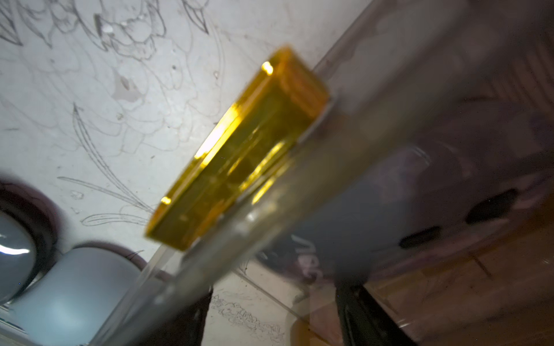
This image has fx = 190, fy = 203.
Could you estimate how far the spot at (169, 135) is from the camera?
about 0.096 m
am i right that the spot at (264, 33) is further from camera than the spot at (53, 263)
no
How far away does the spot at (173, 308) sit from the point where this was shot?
about 0.064 m
